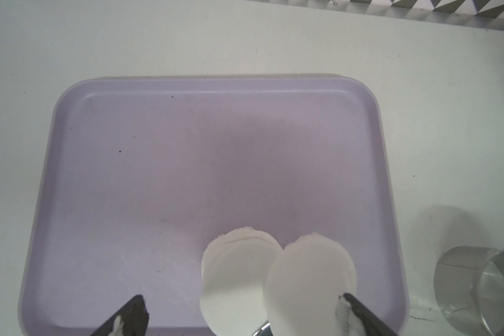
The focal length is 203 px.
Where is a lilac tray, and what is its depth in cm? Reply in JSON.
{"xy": [144, 147], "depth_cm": 21.1}
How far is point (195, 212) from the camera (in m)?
0.195
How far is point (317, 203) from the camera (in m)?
0.195
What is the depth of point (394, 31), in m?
0.247
